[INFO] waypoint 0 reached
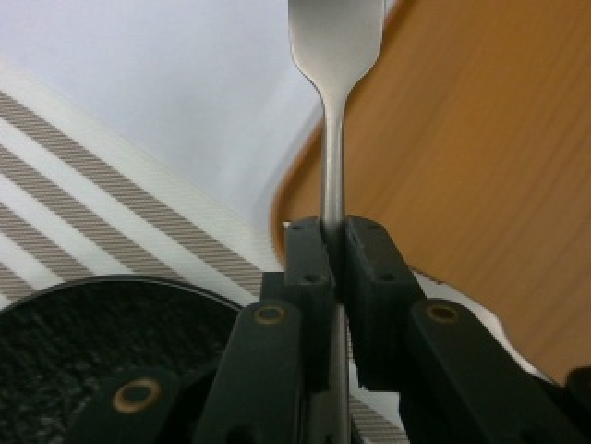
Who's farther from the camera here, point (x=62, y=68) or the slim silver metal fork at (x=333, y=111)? Point (x=62, y=68).
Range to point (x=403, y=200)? Approx. 18.0cm.
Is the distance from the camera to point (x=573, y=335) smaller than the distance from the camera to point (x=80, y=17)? Yes.
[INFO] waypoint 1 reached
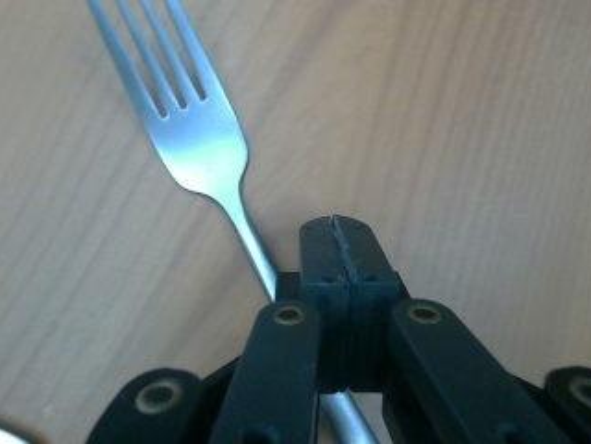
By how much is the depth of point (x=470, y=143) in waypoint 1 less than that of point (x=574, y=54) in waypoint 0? 5.8cm.
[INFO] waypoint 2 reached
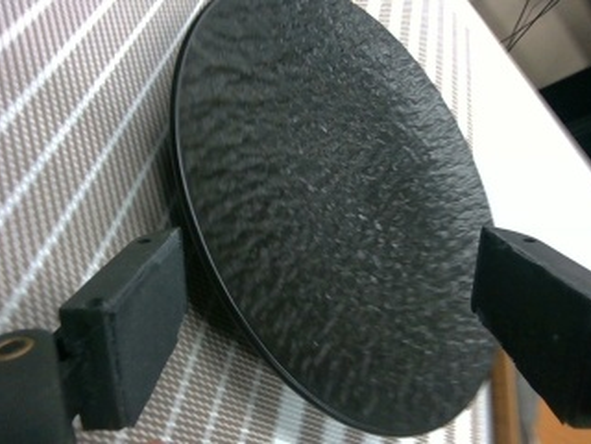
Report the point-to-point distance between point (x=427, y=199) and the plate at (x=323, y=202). Approx. 8.6cm.
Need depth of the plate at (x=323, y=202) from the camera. Approx. 17.3cm.
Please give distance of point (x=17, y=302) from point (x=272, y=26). Approx. 14.1cm.
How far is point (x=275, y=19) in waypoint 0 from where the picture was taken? Approx. 20.1cm.
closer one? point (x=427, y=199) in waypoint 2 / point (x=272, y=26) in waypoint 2 Point (x=272, y=26) in waypoint 2.
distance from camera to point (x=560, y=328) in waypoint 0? Approx. 16.6cm.
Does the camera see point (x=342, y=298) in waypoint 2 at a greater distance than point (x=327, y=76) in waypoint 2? No.
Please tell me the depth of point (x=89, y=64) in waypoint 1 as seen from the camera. Approx. 11.8cm.
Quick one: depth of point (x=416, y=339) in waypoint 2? Approx. 18.0cm.
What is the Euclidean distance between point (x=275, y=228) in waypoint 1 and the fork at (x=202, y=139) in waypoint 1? Approx. 3.3cm.
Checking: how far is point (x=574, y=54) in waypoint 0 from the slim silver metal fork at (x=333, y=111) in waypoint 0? Approx. 15.3cm.
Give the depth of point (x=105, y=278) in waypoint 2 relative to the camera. Approx. 7.0cm.
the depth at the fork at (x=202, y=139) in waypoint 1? Approx. 11.6cm.
